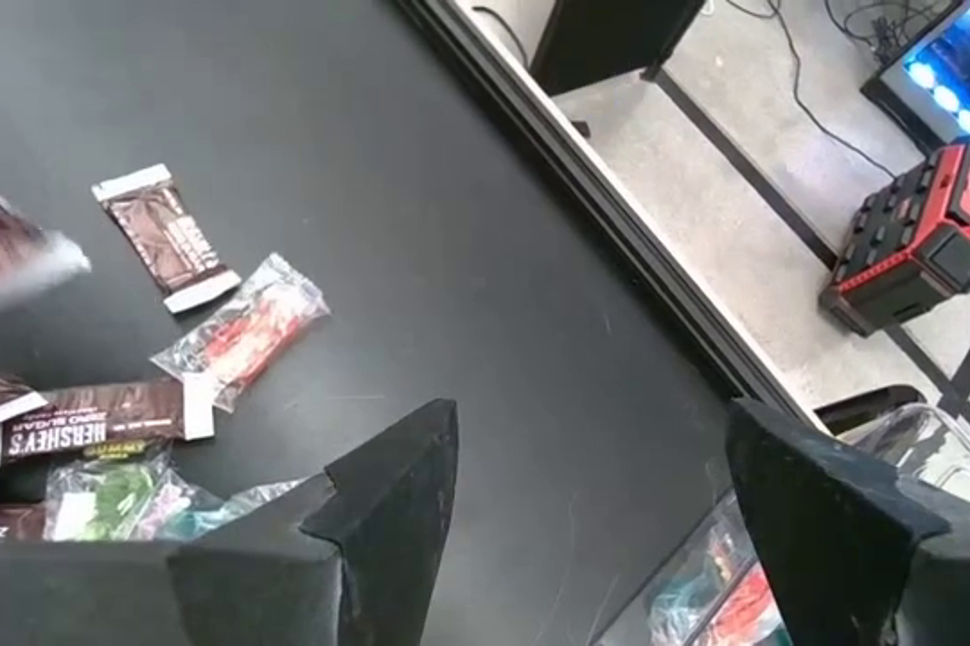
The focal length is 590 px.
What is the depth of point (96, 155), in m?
0.277
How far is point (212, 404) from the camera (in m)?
0.248
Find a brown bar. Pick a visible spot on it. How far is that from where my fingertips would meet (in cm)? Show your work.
Where the fingertips would meet: pixel (595, 423), depth ≈ 10.9 cm
Brown bar: pixel (139, 198), depth ≈ 26.9 cm
Forward = object depth − fingertip depth = 26.9 − 10.9 = 16.0 cm
Right of the fingertips ≈ -19.6 cm
Down from the fingertips ≈ -7.7 cm
Distance = √(forward² + right² + down²) = √(16.0² + (-19.6)² + (-7.7)²) = 26.4 cm
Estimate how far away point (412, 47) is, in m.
0.380
